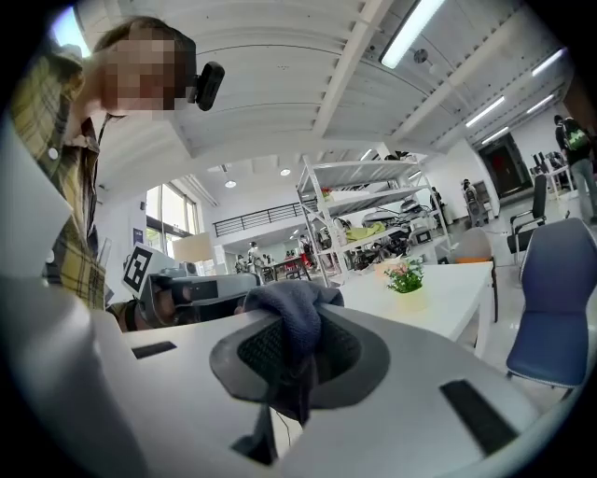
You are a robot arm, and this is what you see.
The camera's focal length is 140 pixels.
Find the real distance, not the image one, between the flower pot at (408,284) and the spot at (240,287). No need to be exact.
Approximately 0.5 m.
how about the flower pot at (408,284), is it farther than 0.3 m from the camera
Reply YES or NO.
YES.
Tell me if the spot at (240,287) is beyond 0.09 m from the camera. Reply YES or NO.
YES.
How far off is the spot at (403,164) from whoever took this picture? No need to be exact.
Approximately 1.8 m.
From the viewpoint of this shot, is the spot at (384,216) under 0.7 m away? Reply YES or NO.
NO.
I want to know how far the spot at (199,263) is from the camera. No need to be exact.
Approximately 2.8 m.
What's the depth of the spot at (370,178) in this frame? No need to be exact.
Approximately 2.1 m.
